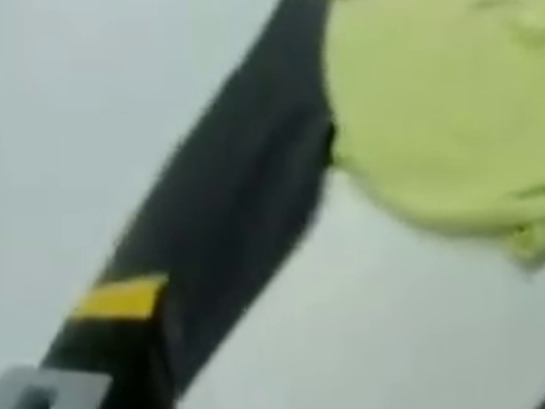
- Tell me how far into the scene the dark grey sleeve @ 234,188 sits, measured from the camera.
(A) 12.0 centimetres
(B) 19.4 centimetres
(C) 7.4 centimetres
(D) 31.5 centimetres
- D
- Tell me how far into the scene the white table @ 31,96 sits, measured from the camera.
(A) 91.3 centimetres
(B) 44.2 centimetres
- B
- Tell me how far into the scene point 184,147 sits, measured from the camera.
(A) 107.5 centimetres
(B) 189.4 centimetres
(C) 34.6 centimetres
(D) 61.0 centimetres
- C
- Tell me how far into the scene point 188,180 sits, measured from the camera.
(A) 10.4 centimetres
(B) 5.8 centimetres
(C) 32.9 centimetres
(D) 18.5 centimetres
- C
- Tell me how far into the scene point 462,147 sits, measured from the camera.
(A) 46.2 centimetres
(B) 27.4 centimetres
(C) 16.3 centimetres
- B
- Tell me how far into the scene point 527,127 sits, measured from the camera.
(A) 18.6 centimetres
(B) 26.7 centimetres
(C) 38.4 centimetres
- B
